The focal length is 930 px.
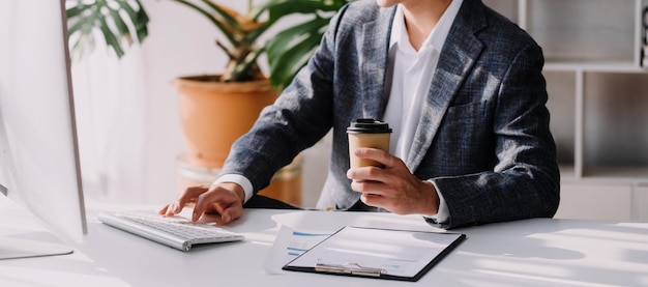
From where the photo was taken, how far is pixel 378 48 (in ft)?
6.69

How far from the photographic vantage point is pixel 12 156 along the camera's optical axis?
1309 millimetres

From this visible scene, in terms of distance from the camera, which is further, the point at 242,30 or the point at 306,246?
the point at 242,30

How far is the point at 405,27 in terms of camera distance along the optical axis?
6.71 ft

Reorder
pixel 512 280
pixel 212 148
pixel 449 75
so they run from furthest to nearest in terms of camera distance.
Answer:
pixel 212 148 → pixel 449 75 → pixel 512 280

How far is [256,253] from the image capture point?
142 cm

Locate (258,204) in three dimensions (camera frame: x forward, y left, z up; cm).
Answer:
(180, 13, -12)

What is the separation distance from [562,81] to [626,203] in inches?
21.5

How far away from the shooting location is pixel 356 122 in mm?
1474

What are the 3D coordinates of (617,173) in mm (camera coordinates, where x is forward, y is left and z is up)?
(3279, -1037, -106)

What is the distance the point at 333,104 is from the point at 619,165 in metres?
1.72

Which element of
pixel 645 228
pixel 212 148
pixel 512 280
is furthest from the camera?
pixel 212 148

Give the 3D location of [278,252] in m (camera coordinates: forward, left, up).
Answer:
(1.42, 0.07, -0.17)

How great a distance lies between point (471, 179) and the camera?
1.70 meters

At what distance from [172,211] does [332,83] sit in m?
0.61

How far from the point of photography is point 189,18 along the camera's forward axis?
374 centimetres

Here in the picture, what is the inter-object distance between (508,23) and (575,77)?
62.5 inches

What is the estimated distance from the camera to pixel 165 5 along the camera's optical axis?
373cm

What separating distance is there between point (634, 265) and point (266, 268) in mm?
528

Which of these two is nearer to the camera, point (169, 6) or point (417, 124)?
point (417, 124)

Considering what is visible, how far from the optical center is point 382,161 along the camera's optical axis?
58.6 inches

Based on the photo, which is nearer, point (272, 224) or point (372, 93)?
point (272, 224)

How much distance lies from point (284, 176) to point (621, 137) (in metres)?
1.27
